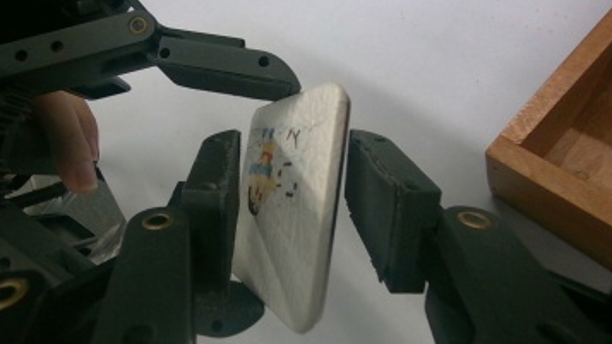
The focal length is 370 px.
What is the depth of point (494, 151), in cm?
11.9
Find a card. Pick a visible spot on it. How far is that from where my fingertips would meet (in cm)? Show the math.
Where the fingertips would meet: pixel (289, 159), depth ≈ 11.2 cm
Card: pixel (297, 137), depth ≈ 8.7 cm
Ahead = object depth - fingertip depth = 8.7 - 11.2 = -2.5 cm
Right of the fingertips ≈ 0.0 cm
Down from the fingertips ≈ -0.7 cm
Total distance = √(ahead² + right² + down²) = √((-2.5)² + 0.0² + (-0.7)²) = 2.6 cm
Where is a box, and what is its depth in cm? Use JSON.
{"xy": [549, 170], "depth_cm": 10.9}
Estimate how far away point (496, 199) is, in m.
0.16
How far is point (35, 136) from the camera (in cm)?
14.6
